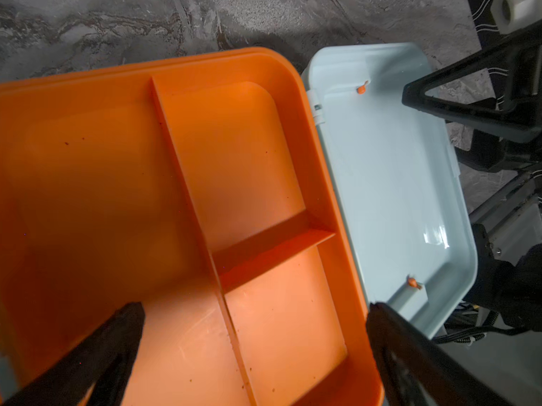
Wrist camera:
Operator: Break down the path from the hand to the lid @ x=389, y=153 into its three gripper-frame parts.
Robot: Right: 4.5 inches, up: 0.7 inches, forward: 5.3 inches
Operator: What move in the plane at right angles to the fingers makes the tool tip face the orange tray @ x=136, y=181 head-on?
Robot: Left: 2.5 inches, up: 1.3 inches
Operator: How far into the scene is the orange tray, counting from the camera?
Robot: 5.0 inches
